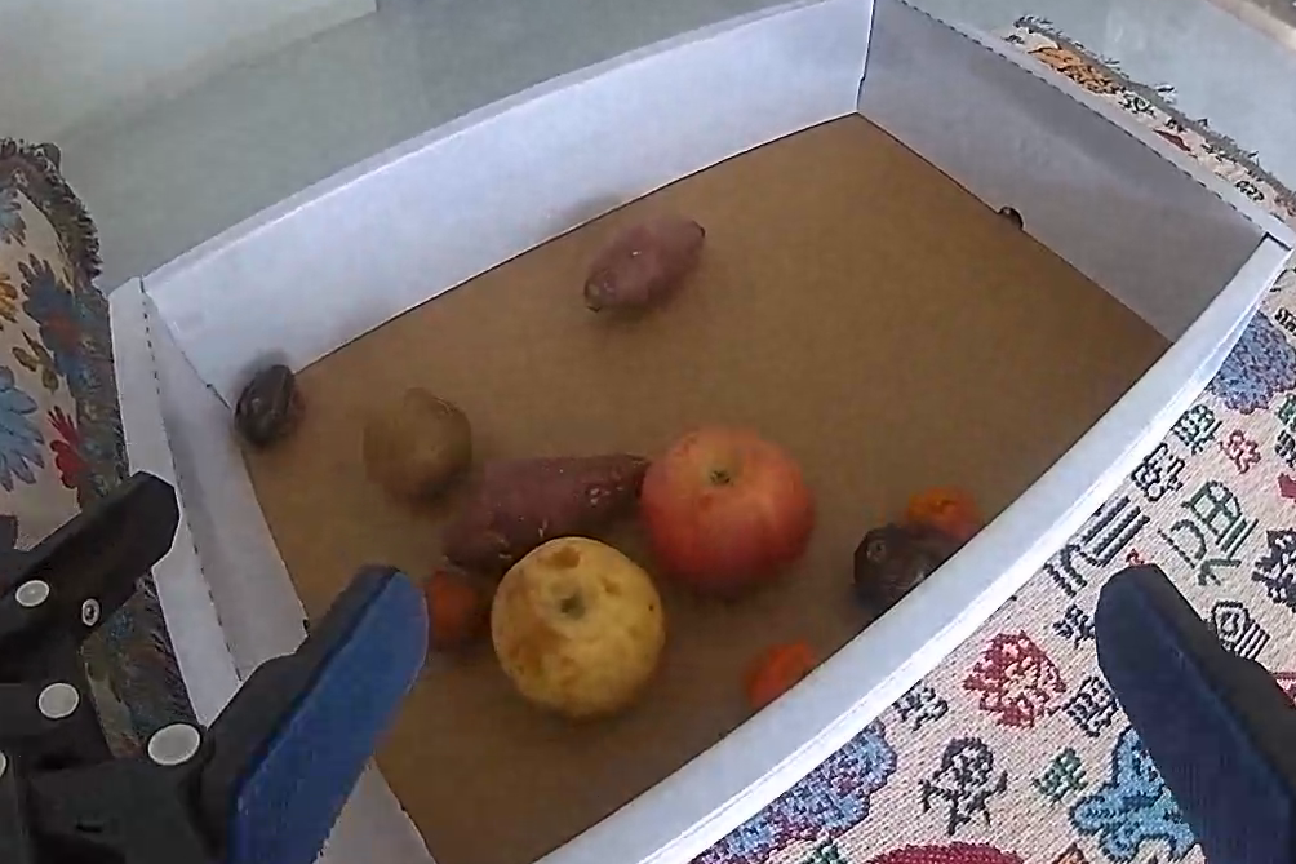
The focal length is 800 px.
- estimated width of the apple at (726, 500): 61mm
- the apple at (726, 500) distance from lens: 282mm
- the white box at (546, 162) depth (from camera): 402mm
